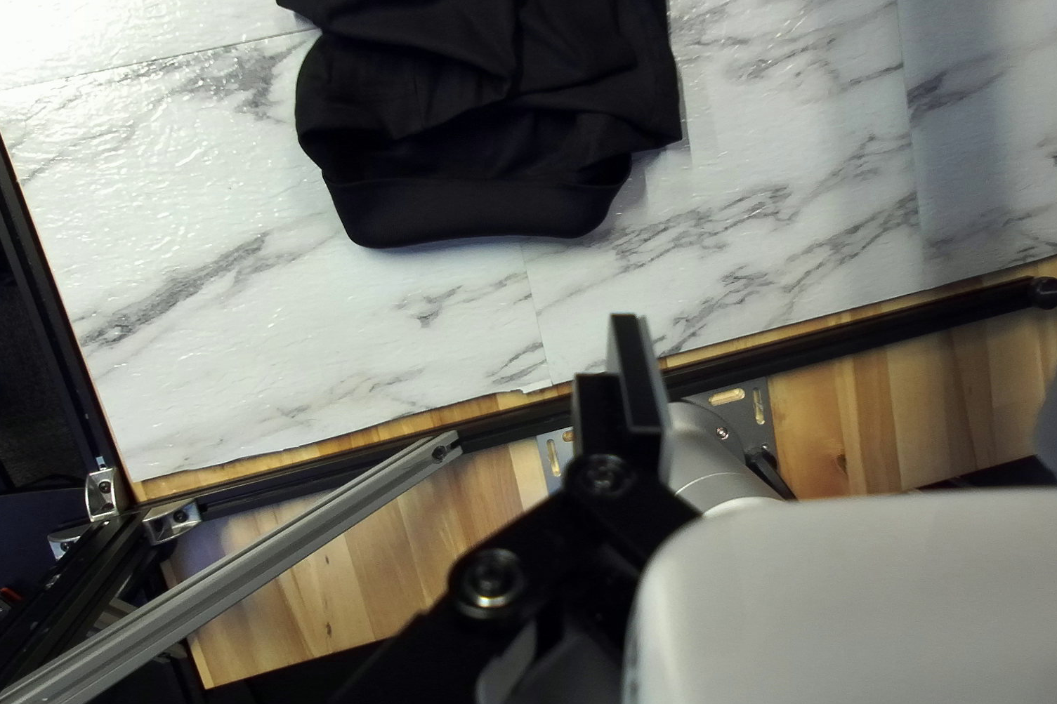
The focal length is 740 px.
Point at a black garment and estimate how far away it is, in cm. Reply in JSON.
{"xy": [487, 76], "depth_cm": 48.0}
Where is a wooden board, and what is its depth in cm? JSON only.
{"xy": [900, 415], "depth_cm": 61.1}
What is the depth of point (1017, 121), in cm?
57.3
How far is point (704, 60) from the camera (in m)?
0.526
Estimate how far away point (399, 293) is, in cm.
52.4
